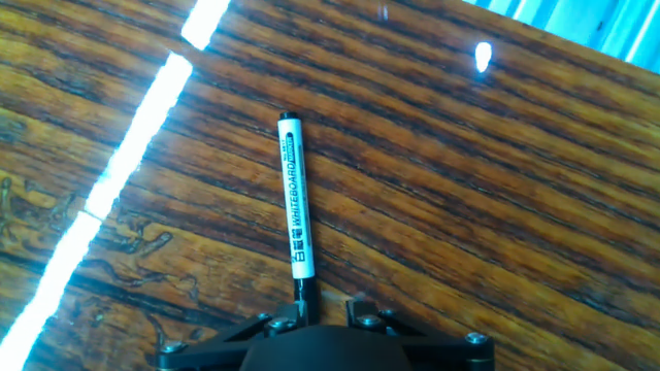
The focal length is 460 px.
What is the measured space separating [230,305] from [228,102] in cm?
14.3

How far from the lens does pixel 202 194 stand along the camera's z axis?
0.330 metres

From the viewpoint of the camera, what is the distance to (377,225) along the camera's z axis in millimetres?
319

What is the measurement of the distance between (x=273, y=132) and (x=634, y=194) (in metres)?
0.244

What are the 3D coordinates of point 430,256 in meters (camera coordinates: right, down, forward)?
(0.066, 0.051, 0.315)

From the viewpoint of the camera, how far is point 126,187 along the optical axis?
0.335 metres

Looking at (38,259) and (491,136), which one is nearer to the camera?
(491,136)

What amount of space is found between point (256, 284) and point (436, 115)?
0.171m

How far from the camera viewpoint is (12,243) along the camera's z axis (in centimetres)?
34.0

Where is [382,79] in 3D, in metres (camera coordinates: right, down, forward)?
(0.034, -0.070, 0.322)

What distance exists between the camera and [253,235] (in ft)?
1.069

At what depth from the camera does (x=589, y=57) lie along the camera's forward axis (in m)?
0.311

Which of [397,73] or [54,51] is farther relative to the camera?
[54,51]

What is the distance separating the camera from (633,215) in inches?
12.03

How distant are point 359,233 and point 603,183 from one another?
0.538ft

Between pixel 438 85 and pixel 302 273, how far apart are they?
158mm

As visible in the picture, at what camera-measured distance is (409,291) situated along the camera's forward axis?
31.6 cm

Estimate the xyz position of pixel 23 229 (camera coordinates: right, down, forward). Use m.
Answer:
(-0.225, 0.035, 0.340)

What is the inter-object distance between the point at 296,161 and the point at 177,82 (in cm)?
10.5

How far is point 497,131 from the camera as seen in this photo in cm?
31.5

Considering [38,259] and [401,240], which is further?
[38,259]
